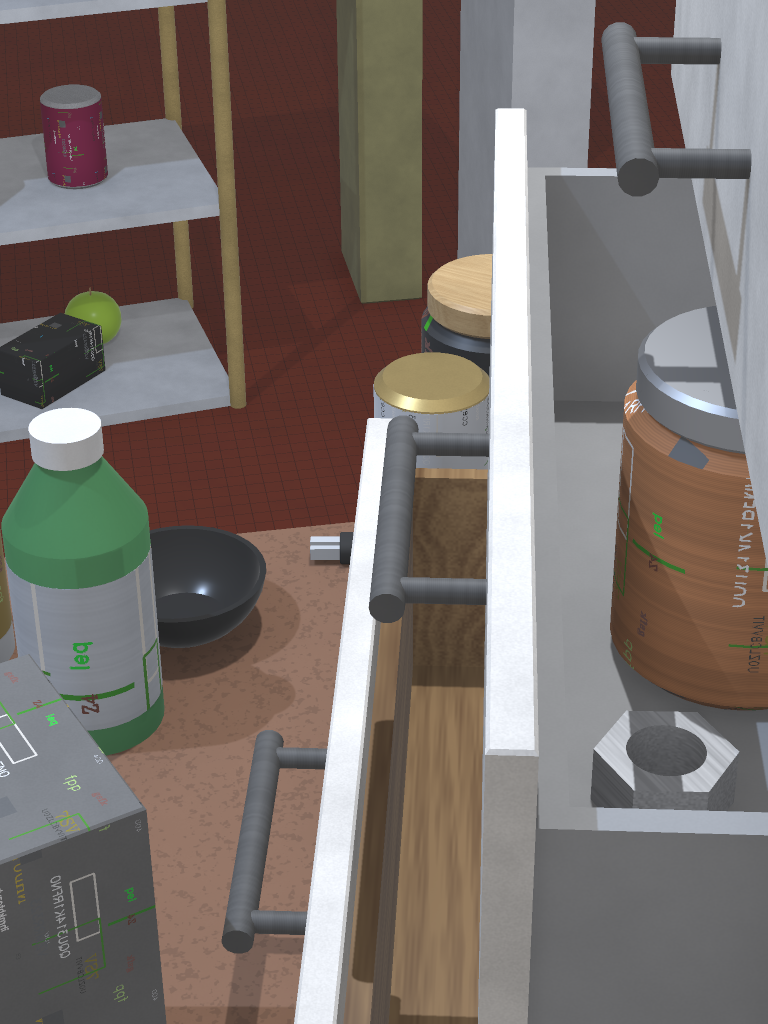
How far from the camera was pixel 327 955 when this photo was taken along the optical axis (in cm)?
58.8

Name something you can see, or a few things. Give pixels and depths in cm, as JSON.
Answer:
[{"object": "nut", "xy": [664, 756], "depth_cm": 62.7}, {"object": "bottle", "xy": [85, 581], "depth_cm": 83.4}]

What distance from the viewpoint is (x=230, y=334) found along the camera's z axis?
250.1 centimetres

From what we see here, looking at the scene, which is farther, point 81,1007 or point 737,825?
point 81,1007

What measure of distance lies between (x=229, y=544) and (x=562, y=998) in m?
0.516

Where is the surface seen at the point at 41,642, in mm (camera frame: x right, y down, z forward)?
(-147, 56, 854)

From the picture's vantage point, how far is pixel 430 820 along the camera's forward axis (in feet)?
2.709

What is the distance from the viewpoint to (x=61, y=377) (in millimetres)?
2540

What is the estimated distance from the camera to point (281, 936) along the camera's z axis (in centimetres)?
78.8

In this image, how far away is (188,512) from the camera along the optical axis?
7.700 feet

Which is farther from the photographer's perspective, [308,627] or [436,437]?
[308,627]

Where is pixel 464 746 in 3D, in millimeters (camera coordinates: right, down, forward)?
(35, 102, 866)

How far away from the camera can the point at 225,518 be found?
2335mm

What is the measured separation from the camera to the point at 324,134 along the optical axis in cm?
334.8

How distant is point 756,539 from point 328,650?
0.366 metres

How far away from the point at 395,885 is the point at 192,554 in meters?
0.271

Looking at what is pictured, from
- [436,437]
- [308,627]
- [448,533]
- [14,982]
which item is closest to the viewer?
[14,982]

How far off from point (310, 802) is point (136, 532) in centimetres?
13.8
